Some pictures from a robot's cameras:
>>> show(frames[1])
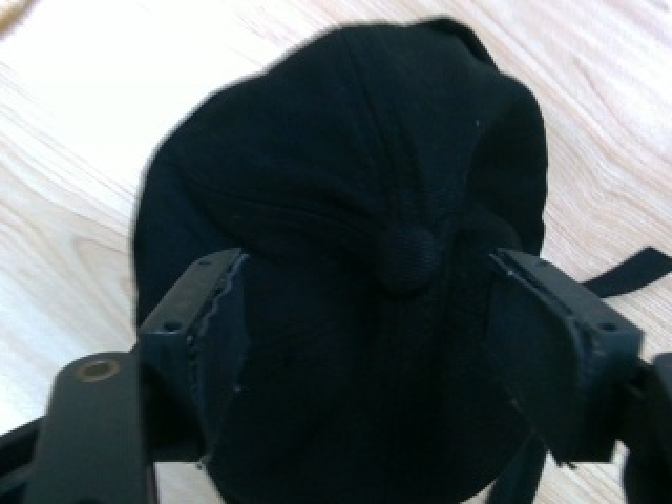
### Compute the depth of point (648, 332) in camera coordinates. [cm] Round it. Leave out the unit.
23

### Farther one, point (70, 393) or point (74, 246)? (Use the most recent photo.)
point (74, 246)

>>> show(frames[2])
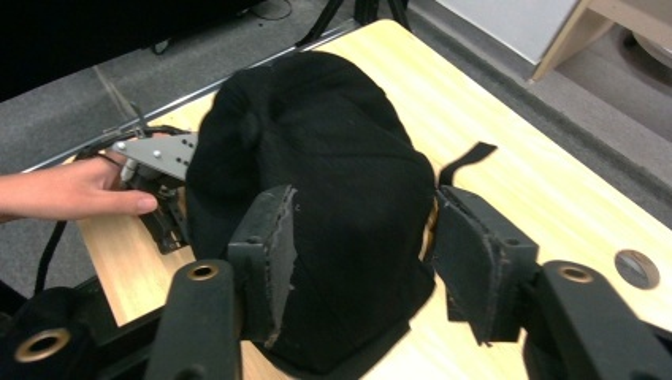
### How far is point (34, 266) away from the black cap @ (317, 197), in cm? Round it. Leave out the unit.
127

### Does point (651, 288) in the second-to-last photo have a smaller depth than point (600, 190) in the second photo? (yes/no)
yes

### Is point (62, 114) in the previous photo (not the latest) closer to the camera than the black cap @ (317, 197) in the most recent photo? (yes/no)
no

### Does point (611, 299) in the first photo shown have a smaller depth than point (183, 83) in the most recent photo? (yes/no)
yes

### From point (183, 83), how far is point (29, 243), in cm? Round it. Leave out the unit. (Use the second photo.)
76

